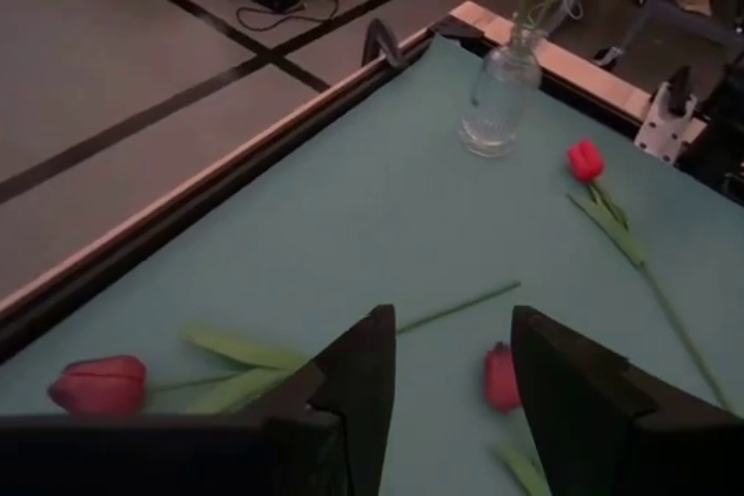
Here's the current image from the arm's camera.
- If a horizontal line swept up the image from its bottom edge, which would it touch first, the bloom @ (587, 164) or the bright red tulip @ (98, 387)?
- The bright red tulip.
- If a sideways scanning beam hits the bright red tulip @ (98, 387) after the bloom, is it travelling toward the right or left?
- Left.
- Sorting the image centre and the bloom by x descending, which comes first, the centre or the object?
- The object.
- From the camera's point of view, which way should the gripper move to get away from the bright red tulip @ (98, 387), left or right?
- Right.
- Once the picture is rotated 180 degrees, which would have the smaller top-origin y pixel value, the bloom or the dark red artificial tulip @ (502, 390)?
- The dark red artificial tulip.
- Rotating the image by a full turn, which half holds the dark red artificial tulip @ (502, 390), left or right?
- Right.
